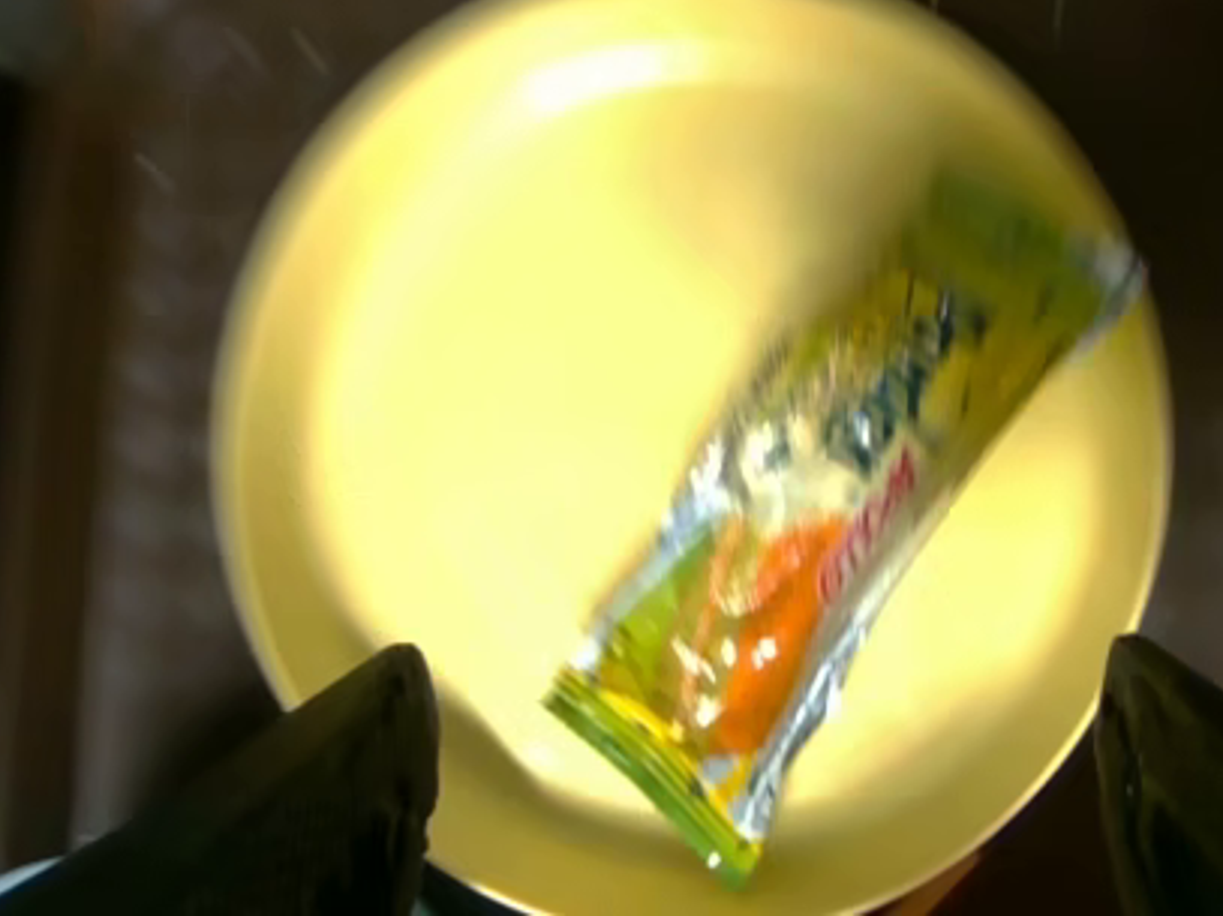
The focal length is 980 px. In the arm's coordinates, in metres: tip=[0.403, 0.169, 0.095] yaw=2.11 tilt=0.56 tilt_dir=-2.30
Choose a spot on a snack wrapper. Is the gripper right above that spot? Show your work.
Snack wrapper: pixel (848, 527)
Spot straight below the gripper: (838, 606)
Gap right in the picture ≈ 0.002 m
Gap up in the picture ≈ 0.014 m
Picture right, in the arm's axes = (cos(yaw), sin(yaw)) = (cos(2.11), sin(2.11)) = (-0.513, 0.858)
Picture up, in the arm's axes = (-sin(yaw), cos(yaw)) = (-0.858, -0.513)
Move = gap right × picture right + gap up × picture up = 0.002 × (-0.513, 0.858) + 0.014 × (-0.858, -0.513) = (-0.013, -0.005) m
Goal = tip + move = (0.403, 0.169) + (-0.013, -0.005) = (0.390, 0.164) m
Distance to move = √((-0.013)² + (-0.005)²) = 0.014 m
Lined up (within 0.02 m)? 0.014 < 0.02, so yes
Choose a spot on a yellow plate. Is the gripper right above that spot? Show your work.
Yellow plate: pixel (461, 346)
Spot straight below the gripper: (838, 606)
Gap right in the picture ≈ -0.081 m
Gap up in the picture ≈ 0.051 m
Picture right, in the arm's axes = (cos(yaw), sin(yaw)) = (cos(2.11), sin(2.11)) = (-0.513, 0.858)
Picture up, in the arm's axes = (-sin(yaw), cos(yaw)) = (-0.858, -0.513)
Move = gap right × picture right + gap up × picture up = -0.081 × (-0.513, 0.858) + 0.051 × (-0.858, -0.513) = (-0.002, -0.096) m
Goal = tip + move = (0.403, 0.169) + (-0.002, -0.096) = (0.401, 0.073) m
Distance to move = √((-0.002)² + (-0.096)²) = 0.096 m
Lined up (within 0.02 m)? 0.096 ≥ 0.02, so no
